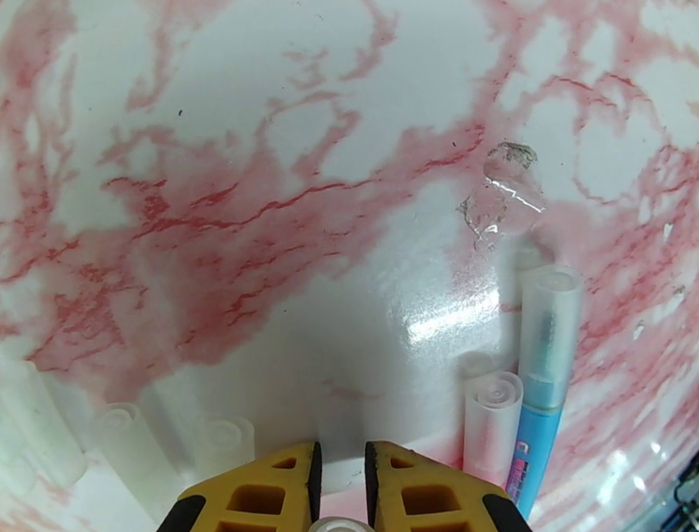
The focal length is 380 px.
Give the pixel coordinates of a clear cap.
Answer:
[339,528]

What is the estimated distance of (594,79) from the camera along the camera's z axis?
0.068m

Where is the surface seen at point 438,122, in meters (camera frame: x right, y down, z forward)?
(0.017, -0.027, 0.067)

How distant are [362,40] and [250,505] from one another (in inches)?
3.81

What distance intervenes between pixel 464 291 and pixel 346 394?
0.117ft

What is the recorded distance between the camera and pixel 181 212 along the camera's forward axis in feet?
0.213

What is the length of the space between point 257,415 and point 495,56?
9.6 cm

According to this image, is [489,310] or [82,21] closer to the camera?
[82,21]

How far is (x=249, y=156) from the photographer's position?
0.064 m

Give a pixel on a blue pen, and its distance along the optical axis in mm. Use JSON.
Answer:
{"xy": [537, 440], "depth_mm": 89}

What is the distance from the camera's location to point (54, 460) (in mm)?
80

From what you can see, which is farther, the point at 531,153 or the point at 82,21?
the point at 531,153

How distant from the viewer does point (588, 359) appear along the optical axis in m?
0.099

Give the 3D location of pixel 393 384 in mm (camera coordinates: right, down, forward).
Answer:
(10, 28, 86)

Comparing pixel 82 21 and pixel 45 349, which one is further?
pixel 45 349

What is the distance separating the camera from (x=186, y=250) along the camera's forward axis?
67 mm

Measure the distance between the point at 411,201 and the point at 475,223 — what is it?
15mm

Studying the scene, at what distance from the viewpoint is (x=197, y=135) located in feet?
0.199

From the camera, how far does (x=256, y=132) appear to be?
0.205 feet
